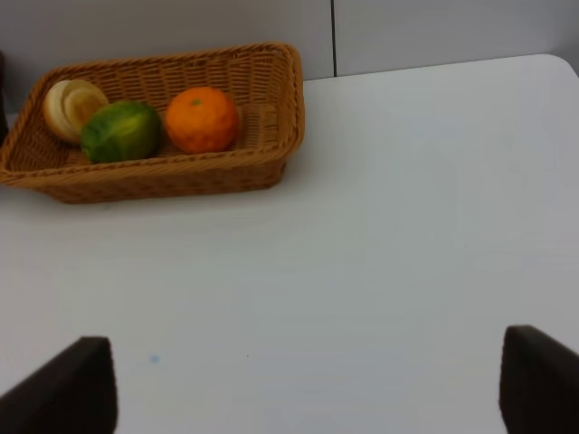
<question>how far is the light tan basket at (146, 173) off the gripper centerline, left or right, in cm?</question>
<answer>Roughly 12.8 cm to the left for the light tan basket at (146, 173).</answer>
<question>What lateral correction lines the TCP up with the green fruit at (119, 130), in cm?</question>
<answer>Roughly 16.3 cm to the left.</answer>
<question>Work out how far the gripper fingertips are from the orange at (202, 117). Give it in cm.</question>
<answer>Estimated at 44.5 cm.</answer>
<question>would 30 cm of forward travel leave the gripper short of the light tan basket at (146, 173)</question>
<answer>yes</answer>
